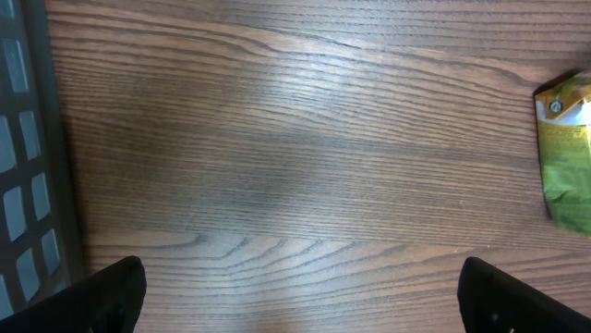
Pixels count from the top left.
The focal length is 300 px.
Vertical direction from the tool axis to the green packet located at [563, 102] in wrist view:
up
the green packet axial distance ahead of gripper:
15.8 cm
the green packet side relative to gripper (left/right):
right
